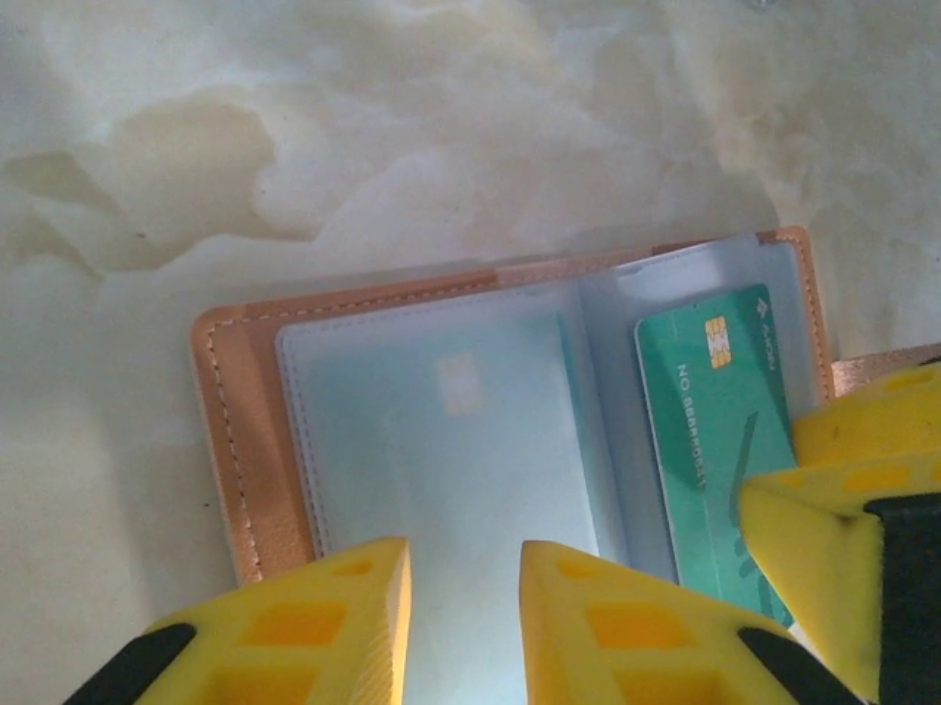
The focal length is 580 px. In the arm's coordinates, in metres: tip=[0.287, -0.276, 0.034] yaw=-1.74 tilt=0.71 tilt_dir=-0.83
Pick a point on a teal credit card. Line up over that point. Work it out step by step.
Teal credit card: pixel (710, 363)
Going straight down, the gripper lands at: (435, 552)
Gap right in the image ≈ 0.066 m
Gap up in the image ≈ 0.037 m
Image right, in the arm's axes = (cos(yaw), sin(yaw)) = (cos(-1.74), sin(-1.74)) = (-0.168, -0.986)
Image up, in the arm's axes = (-sin(yaw), cos(yaw)) = (0.986, -0.168)
Move = gap right × image right + gap up × image up = 0.066 × (-0.168, -0.986) + 0.037 × (0.986, -0.168) = (0.025, -0.071) m
Target = tip + move = (0.287, -0.276) + (0.025, -0.071) = (0.312, -0.347) m
Length of the move = √(0.025² + (-0.071)²) = 0.075 m
Lined up before moving (within 0.02 m)? 0.075 ≥ 0.02, so no
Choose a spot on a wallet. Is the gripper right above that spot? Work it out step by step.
Wallet: pixel (456, 411)
Going straight down, the gripper lands at: (435, 552)
Gap right in the image ≈ 0.004 m
Gap up in the image ≈ 0.025 m
Image right, in the arm's axes = (cos(yaw), sin(yaw)) = (cos(-1.74), sin(-1.74)) = (-0.168, -0.986)
Image up, in the arm's axes = (-sin(yaw), cos(yaw)) = (0.986, -0.168)
Move = gap right × image right + gap up × image up = 0.004 × (-0.168, -0.986) + 0.025 × (0.986, -0.168) = (0.024, -0.008) m
Target = tip + move = (0.287, -0.276) + (0.024, -0.008) = (0.311, -0.284) m
Length of the move = √(0.024² + (-0.008)²) = 0.025 m
Lined up (within 0.02 m)? 0.025 ≥ 0.02, so no
